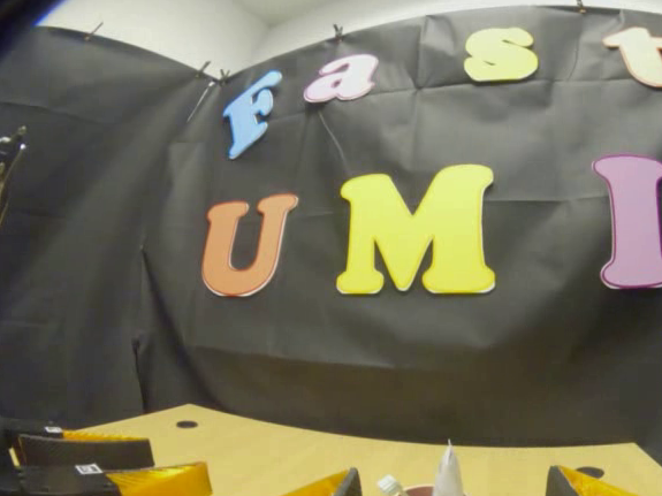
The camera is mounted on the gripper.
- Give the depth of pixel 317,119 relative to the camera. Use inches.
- 40.9 inches
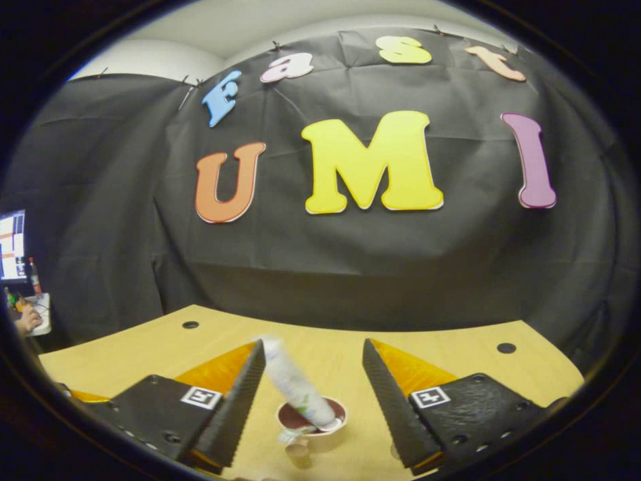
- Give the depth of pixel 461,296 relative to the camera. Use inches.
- 17.0 inches
